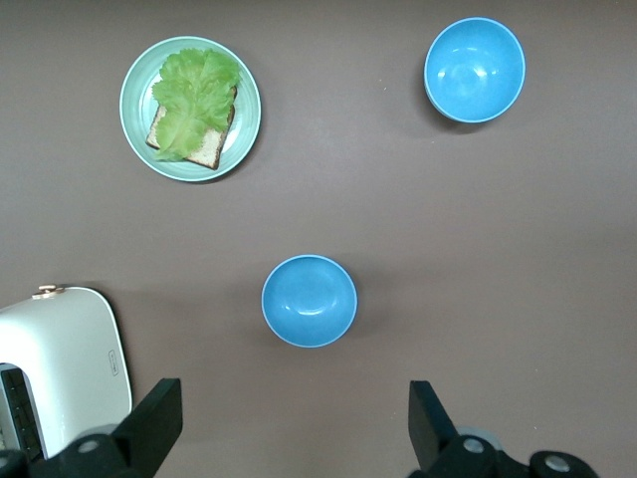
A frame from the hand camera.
(1) Estimate the real-world distance between point (144, 352) and point (432, 412). Report lengths in cm.
Solution: I'd say 59.0 cm.
(2) From the camera, how far is point (540, 260) (cm)?
Solution: Estimated at 58.3 cm.
(3) How far into the scene is point (432, 412), counting from the camera (cm)?
Solution: 12.3 cm.
(4) please estimate depth for point (561, 233)
Report lengths in cm.
Solution: Roughly 57.8 cm from the viewpoint.
(5) Tell me how far into the scene point (144, 352) sits, measured from the camera. Report lengths in cm.
Solution: I'd estimate 60.7 cm.
